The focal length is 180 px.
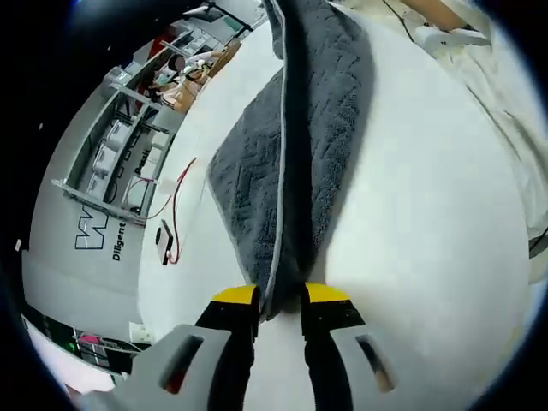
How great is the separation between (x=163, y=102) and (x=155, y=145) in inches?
46.70

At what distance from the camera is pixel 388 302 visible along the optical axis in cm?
8.6

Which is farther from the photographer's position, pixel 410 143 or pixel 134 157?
pixel 134 157

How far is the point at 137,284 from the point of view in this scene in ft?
5.692

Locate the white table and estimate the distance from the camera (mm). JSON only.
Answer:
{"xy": [428, 215], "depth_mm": 86}

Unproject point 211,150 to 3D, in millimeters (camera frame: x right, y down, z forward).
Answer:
(-141, -118, 361)

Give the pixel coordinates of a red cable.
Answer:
[175,205]

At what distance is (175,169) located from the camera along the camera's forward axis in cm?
57.5

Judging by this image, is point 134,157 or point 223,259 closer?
point 223,259

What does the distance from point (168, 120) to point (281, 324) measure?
6.132 feet

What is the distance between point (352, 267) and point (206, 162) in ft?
1.132

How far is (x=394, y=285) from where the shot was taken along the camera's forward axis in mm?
88

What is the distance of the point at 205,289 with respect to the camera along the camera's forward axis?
221 millimetres

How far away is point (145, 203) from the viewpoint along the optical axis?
69.26 inches

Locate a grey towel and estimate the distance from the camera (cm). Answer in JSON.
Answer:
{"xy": [325, 128], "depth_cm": 13.7}

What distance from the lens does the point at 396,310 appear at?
8.1 cm

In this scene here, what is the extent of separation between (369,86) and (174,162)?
2.425ft

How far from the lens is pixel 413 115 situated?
105 mm

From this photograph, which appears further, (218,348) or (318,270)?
(318,270)

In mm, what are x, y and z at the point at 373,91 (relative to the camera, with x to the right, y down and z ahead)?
(98, -116, 138)
